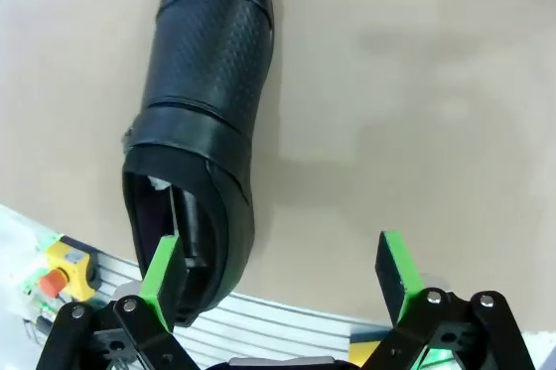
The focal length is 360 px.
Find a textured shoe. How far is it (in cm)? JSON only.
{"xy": [189, 139], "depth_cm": 17.9}
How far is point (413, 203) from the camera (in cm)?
25.0
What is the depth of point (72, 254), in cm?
47.6
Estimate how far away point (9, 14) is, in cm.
29.0
